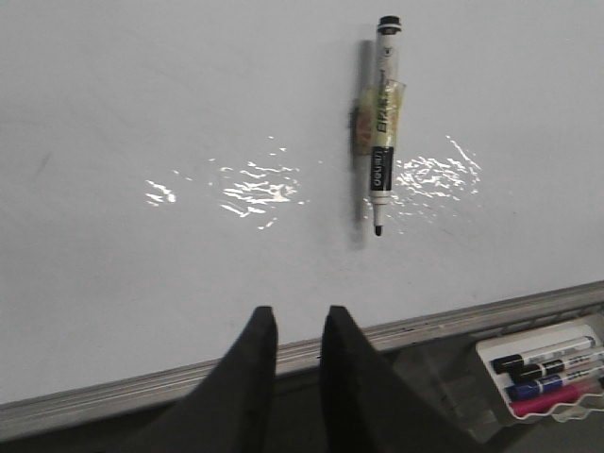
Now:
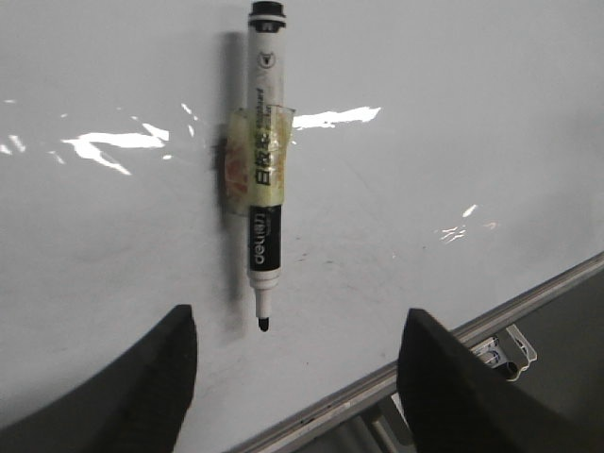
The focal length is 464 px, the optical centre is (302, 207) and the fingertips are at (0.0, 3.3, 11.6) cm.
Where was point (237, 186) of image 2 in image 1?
[364, 135]
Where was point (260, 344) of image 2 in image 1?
[374, 258]
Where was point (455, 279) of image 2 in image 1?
[544, 248]
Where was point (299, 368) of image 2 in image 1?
[403, 285]
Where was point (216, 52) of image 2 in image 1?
[355, 53]
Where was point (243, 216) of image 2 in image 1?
[367, 155]
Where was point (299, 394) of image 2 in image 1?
[402, 306]
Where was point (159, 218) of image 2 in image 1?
[312, 155]
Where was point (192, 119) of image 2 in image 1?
[337, 94]
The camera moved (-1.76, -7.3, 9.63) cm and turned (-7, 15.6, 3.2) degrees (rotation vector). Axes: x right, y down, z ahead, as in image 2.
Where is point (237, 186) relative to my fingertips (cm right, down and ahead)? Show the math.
Match in image 1: (364, 135)
Lens distortion: small
Without the rotation = (364, 135) rotated by (7, -15.6, -3.2) degrees = (231, 75)
Parallax in y = 75 − 186 = -111 px
Pixels from centre = 75 − 207 = -132 px
Depth = (focal length × move down − pixels from centre × move ahead) / parallax = (464 × (-7.3) − (-132) × 9.63) / (-111) = (-3387.2 − (-1271.16)) / (-111) = -2116.04 / (-111) = 19.1 cm
Right of the camera = (x − centre x) × depth / focal length = (237 − 302) × 19.1 / 464 = -2.7 cm
Down from the camera = (y − centre y) × depth / focal length = (186 − 207) × 19.1 / 464 = -0.9 cm
Offset = (right, down, depth) − fingertips = (-2.7, -0.9, 19.1) − (0.0, 3.3, 11.6) = (-2.7, -4.2, 7.5) cm
Between the fingers? no
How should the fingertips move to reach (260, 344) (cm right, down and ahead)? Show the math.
Match in image 1: (374, 258)
Lens distortion: small
Without the rotation = (374, 258) rotated by (7, -15.6, -3.2) degrees = (248, 200)
Parallax in y = 200 − 344 = -144 px
Pixels from centre = 200 − 207 = -7 px
Depth = (focal length × move down − pixels from centre × move ahead) / parallax = (464 × (-7.3) − (-7) × 9.63) / (-144) = (-3387.2 − (-67.41)) / (-144) = -3319.79 / (-144) = 23.1 cm
Right of the camera = (x − centre x) × depth / focal length = (260 − 302) × 23.1 / 464 = -2.1 cm
Down from the camera = (y − centre y) × depth / focal length = (344 − 207) × 23.1 / 464 = 6.8 cm
Offset = (right, down, depth) − fingertips = (-2.1, 6.8, 23.1) − (0.0, 3.3, 11.6) = (-2.1, 3.5, 11.5) cm
Between the fingers? no
